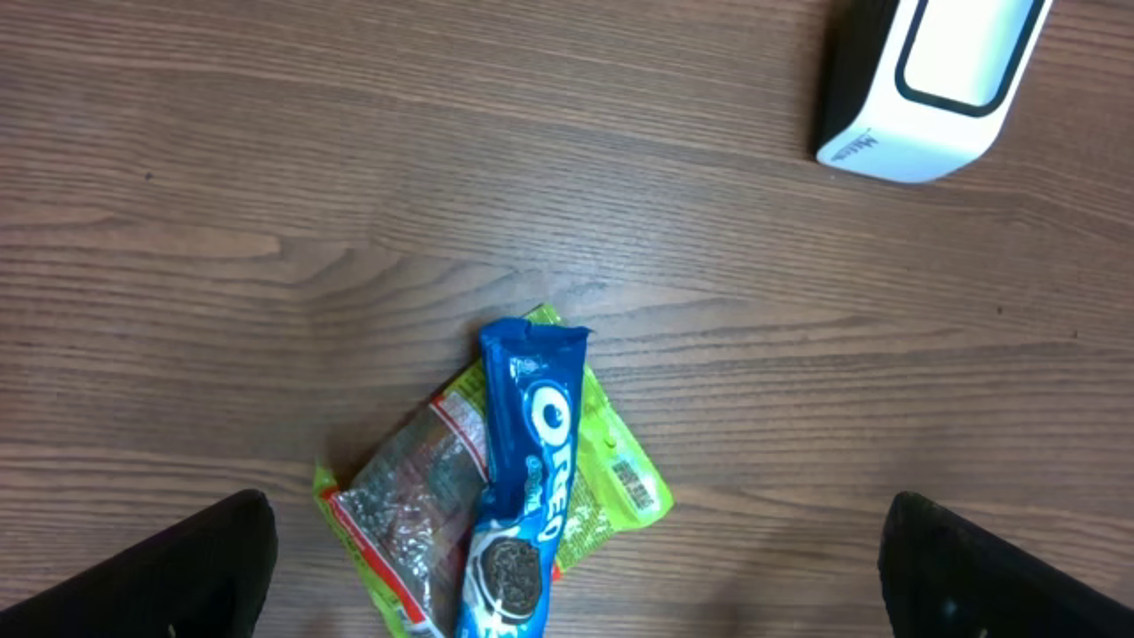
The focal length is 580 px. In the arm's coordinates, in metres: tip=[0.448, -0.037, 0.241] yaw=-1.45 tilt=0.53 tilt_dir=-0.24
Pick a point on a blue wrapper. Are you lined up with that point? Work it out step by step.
Blue wrapper: pixel (534, 353)
Going straight down, the gripper lands at: (488, 400)
Error right in the image ≈ 0.021 m
Error up in the image ≈ 0.024 m
Image right, in the arm's axes = (cos(yaw), sin(yaw)) = (cos(-1.45), sin(-1.45)) = (0.121, -0.993)
Image up, in the arm's axes = (-sin(yaw), cos(yaw)) = (0.993, 0.121)
Move = error right · image right + error up · image up = 0.021 · (0.121, -0.993) + 0.024 · (0.993, 0.121) = (0.026, -0.018) m
New position = tip + move = (0.448, -0.037) + (0.026, -0.018) = (0.474, -0.055) m
Length of the move = √(0.026² + (-0.018)²) = 0.032 m
Lined up (within 0.02 m)? 0.032 ≥ 0.02, so no
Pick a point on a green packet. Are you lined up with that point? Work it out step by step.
Green packet: pixel (399, 516)
Going straight down, the gripper lands at: (488, 400)
Error right in the image ≈ -0.044 m
Error up in the image ≈ -0.060 m
Image right, in the arm's axes = (cos(yaw), sin(yaw)) = (cos(-1.45), sin(-1.45)) = (0.121, -0.993)
Image up, in the arm's axes = (-sin(yaw), cos(yaw)) = (0.993, 0.121)
Move = error right · image right + error up · image up = -0.044 · (0.121, -0.993) + (-0.060) · (0.993, 0.121) = (-0.065, 0.036) m
New position = tip + move = (0.448, -0.037) + (-0.065, 0.036) = (0.383, -0.001) m
Length of the move = √((-0.065)² + 0.036²) = 0.074 m
Lined up (within 0.02 m)? 0.074 ≥ 0.02, so no
